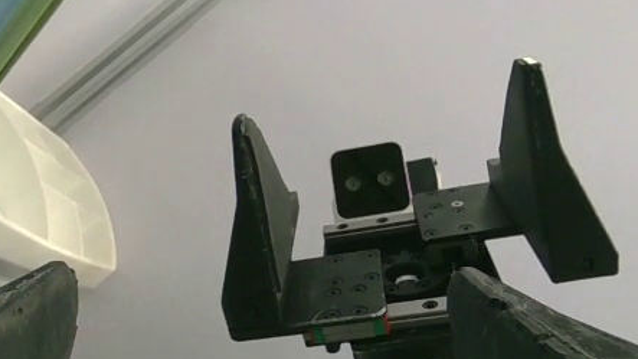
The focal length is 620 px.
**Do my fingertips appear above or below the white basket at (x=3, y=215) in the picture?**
Below.

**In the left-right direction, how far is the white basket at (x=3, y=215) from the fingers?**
Left 20.3 cm.

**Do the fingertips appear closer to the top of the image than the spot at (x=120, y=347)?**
Yes.

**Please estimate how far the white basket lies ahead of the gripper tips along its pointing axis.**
22.0 cm.

